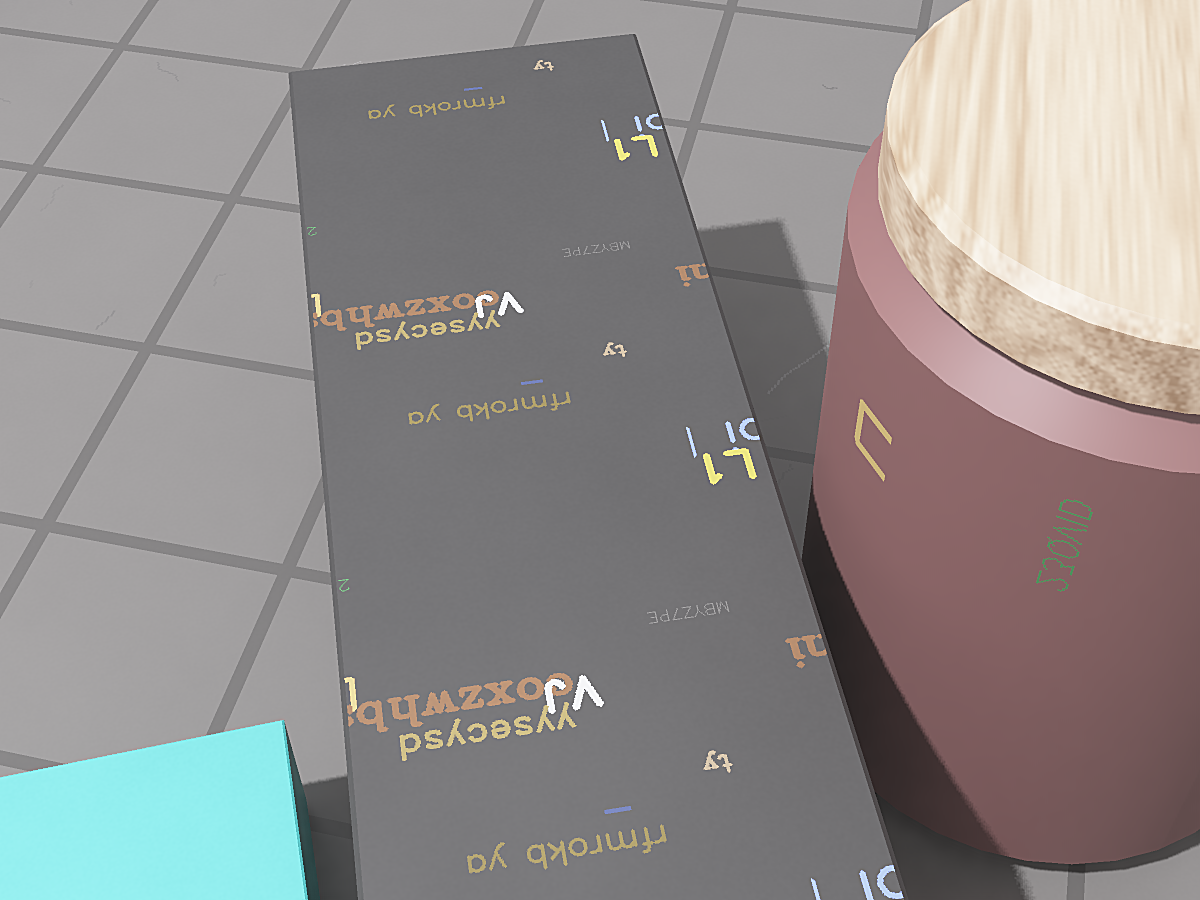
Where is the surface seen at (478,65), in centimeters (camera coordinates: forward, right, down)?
(33.2, -2.4, -7.5)

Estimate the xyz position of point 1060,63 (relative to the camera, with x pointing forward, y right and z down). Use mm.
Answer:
(235, 64, -54)

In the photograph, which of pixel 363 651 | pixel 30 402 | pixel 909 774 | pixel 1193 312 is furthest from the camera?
pixel 30 402

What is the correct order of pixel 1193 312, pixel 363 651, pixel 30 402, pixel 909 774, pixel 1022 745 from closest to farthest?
1. pixel 1193 312
2. pixel 363 651
3. pixel 1022 745
4. pixel 909 774
5. pixel 30 402

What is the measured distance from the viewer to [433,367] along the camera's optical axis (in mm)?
278

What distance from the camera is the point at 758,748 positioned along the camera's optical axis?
0.230m

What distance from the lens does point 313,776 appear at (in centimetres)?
30.9

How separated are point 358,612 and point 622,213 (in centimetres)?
9.5

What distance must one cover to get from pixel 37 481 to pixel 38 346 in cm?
4.1

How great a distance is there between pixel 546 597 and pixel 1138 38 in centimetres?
11.6

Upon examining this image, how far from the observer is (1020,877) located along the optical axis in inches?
11.58

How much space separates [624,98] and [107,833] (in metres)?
0.162

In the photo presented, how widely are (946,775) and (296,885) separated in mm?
107

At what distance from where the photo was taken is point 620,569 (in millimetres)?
250

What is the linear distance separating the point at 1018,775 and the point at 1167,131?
0.105m

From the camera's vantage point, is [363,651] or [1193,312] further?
[363,651]

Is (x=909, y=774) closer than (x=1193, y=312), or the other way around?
(x=1193, y=312)

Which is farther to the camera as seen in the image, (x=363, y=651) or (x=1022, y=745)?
(x=1022, y=745)

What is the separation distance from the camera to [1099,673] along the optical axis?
0.246 metres

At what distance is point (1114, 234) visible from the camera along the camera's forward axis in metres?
0.212

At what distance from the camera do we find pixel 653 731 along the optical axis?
232mm

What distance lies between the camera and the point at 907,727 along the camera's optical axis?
10.96 inches

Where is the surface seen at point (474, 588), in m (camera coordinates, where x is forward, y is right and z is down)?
(0.248, -0.018, 0.020)
